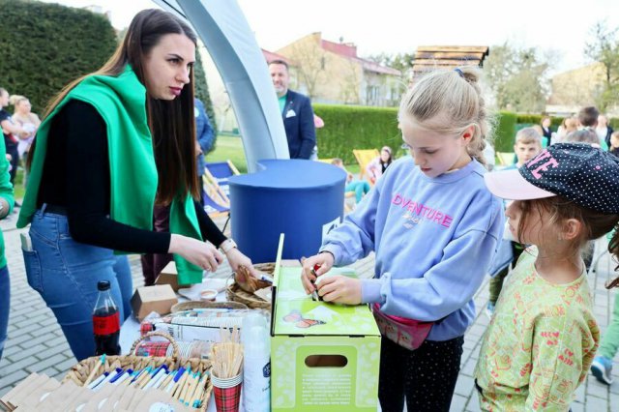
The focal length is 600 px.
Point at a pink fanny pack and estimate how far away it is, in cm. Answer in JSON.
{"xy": [401, 329], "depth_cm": 150.7}
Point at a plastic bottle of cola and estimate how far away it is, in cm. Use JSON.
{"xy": [105, 321], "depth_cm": 155.3}
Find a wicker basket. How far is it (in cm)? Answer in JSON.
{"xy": [207, 306], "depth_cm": 182.0}
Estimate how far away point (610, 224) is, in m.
1.298
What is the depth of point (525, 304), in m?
1.347
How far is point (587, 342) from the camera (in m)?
1.287
